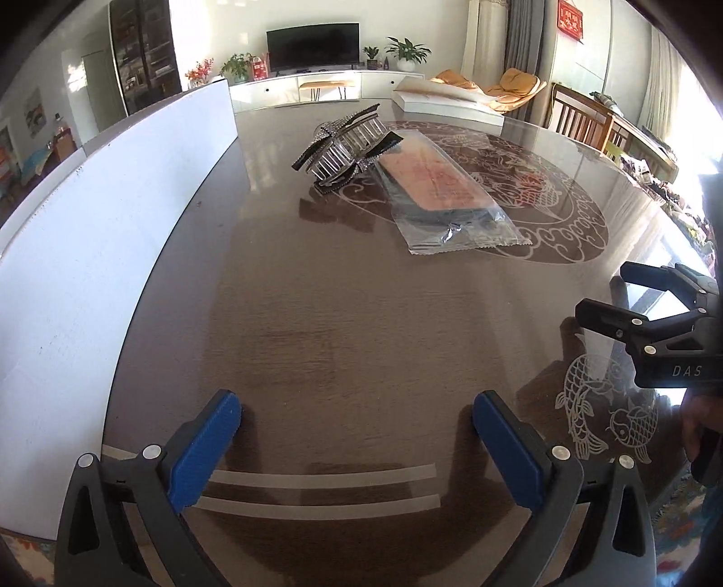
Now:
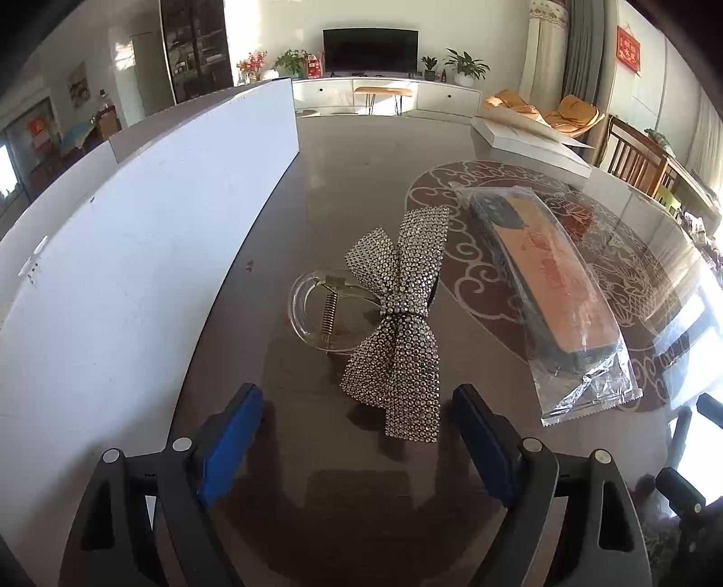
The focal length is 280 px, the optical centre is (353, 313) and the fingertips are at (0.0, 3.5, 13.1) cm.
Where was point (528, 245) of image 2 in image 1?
[402, 161]
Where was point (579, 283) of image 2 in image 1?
[449, 176]
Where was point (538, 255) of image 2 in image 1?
[410, 164]
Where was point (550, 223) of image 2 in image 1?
[430, 148]
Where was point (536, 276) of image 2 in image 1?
[404, 175]
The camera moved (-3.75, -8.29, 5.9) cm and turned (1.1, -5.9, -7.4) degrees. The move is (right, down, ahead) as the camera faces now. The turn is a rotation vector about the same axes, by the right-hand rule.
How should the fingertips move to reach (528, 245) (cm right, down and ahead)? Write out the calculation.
Match in image 1: (402, 161)
Lens distortion: too large to triangulate
Depth: about 17.0 cm
Right of the camera: about 12.7 cm
Down from the camera: about -4.9 cm
From the fingertips = (right, down, depth) - fingertips = (12.7, -4.9, 17.0) - (0.0, 3.5, 13.1) = (12.7, -8.4, 3.9) cm
Between the fingers? no
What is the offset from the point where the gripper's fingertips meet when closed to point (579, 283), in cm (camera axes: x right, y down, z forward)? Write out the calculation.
Match in image 1: (449, 176)
Lens distortion: too large to triangulate
Depth: about 14.9 cm
Right of the camera: about 15.9 cm
Down from the camera: about -2.1 cm
From the fingertips = (right, down, depth) - fingertips = (15.9, -2.1, 14.9) - (0.0, 3.5, 13.1) = (15.9, -5.6, 1.8) cm
Between the fingers? no
